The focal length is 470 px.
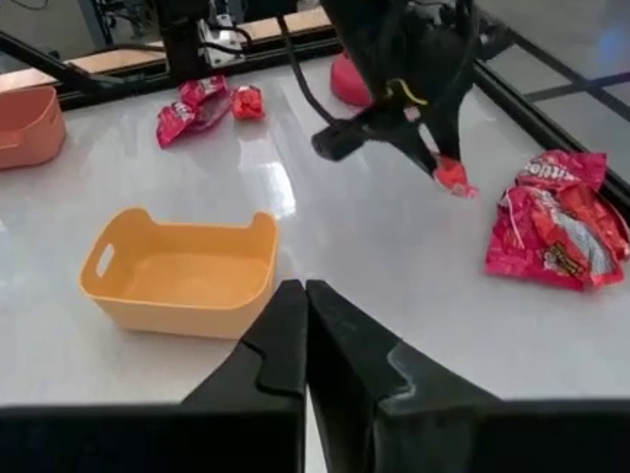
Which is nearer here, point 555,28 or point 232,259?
point 232,259

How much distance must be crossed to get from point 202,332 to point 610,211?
1.139 ft

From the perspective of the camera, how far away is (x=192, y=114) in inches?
23.05

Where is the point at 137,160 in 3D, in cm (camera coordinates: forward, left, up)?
(56.1, 21.9, 9.3)

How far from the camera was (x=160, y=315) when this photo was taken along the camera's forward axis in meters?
0.346

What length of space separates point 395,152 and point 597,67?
2.238 m

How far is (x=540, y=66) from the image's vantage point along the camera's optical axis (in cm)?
234.1

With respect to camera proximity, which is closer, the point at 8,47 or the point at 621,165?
the point at 8,47

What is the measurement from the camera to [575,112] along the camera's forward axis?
2063 millimetres

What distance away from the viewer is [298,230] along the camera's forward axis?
0.464m

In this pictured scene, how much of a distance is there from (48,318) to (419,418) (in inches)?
17.15

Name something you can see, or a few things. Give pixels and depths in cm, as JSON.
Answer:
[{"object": "small orange candy", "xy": [454, 181], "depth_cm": 43.3}]

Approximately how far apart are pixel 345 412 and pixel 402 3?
363mm

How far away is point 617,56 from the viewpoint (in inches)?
93.27

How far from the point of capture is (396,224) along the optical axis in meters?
0.463

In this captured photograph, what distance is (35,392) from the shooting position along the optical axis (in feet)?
1.164

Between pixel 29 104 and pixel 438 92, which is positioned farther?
pixel 29 104

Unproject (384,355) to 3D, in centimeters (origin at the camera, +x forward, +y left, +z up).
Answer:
(7.3, -1.0, -1.8)
